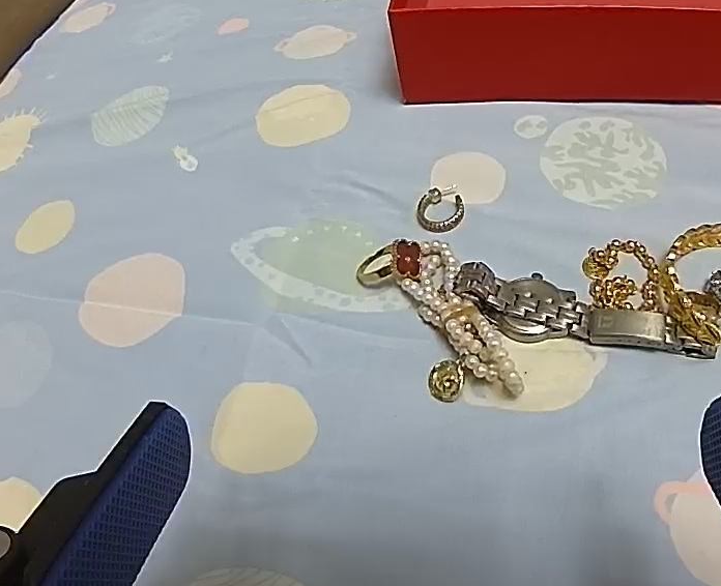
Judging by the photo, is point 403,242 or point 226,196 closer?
point 403,242

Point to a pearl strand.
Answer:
(471, 335)

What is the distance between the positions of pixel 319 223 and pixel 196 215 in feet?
0.184

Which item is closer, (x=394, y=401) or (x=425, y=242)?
(x=394, y=401)

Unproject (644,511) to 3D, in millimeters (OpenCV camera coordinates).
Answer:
(78, 64, 161)

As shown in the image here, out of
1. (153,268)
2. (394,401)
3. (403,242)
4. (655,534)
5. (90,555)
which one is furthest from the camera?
(153,268)

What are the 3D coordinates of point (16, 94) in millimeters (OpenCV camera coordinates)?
(-232, -122, 367)

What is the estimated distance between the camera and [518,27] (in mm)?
239

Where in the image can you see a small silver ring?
[442, 210]

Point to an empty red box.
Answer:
(641, 74)

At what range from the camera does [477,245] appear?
22.9cm

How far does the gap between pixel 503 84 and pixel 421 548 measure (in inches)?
7.59

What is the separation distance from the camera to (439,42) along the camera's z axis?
0.826ft

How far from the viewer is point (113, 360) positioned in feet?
0.746

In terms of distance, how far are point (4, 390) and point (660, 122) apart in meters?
0.295

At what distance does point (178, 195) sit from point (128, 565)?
0.678 feet

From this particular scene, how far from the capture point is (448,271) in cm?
21.7

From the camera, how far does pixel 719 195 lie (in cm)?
22.0

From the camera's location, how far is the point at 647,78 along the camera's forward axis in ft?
0.804

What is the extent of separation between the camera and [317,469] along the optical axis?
0.621 feet

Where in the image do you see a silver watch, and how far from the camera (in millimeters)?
(530, 306), 204 millimeters
